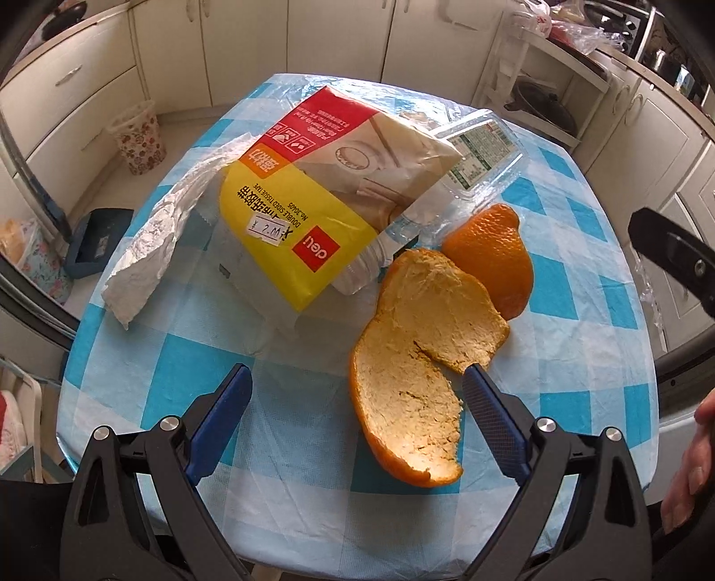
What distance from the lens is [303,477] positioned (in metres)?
0.102

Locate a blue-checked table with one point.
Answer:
[581,402]

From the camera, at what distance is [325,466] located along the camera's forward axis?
0.349 ft

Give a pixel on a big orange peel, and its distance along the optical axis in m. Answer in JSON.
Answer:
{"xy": [415, 393], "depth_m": 0.124}

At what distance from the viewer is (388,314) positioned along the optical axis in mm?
129

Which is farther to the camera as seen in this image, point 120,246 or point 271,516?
point 120,246

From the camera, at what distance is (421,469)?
74 millimetres

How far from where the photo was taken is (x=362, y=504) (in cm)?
9.8

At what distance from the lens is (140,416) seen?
10.0 centimetres

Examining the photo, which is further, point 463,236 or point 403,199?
point 463,236

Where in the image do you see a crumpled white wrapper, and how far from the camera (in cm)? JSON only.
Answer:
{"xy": [151, 241], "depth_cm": 12.0}

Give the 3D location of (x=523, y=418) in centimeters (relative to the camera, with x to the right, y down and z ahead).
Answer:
(5.4, 4.1, 7.0)

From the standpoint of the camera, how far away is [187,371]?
118 millimetres

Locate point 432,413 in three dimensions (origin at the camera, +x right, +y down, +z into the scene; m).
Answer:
(0.037, 0.059, 0.119)

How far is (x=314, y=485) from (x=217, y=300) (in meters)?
0.108

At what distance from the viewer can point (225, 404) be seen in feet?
0.277

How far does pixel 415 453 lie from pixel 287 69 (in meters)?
1.191

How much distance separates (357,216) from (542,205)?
0.230 metres

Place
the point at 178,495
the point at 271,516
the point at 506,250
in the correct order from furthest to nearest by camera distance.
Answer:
the point at 506,250, the point at 271,516, the point at 178,495

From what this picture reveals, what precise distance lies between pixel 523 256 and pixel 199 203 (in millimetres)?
190

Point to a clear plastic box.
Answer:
(473,165)
